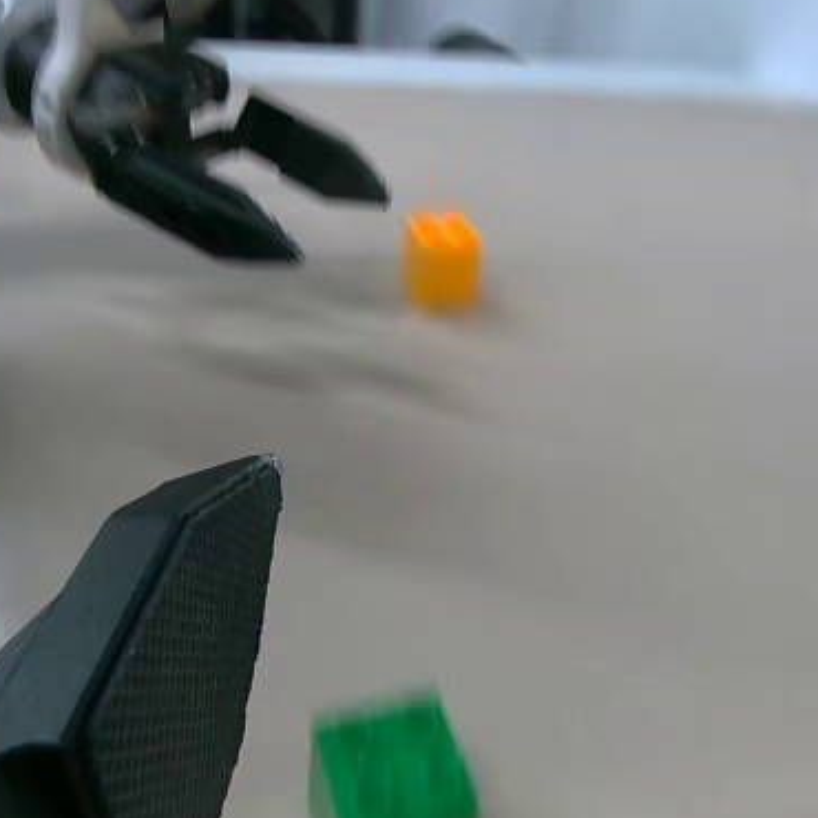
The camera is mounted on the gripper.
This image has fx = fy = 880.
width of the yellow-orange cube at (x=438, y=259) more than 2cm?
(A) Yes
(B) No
(A)
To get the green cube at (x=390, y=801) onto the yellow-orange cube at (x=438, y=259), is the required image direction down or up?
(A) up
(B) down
(A)
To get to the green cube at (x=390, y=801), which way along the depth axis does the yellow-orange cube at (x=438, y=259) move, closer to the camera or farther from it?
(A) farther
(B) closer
(B)
